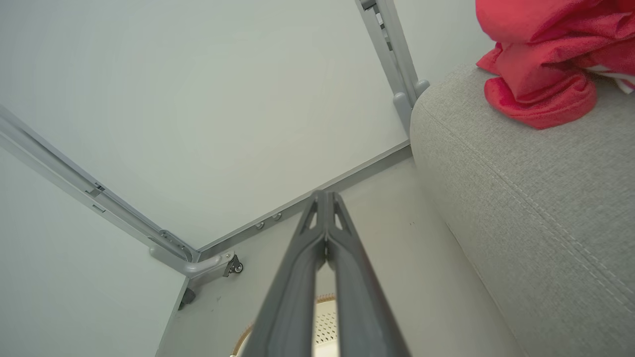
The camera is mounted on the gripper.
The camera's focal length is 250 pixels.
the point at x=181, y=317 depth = 84 centimetres
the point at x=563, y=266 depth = 17 centimetres
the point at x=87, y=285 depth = 59 centimetres
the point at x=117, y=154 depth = 71 centimetres
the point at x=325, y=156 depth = 77 centimetres
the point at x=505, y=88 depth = 25 centimetres
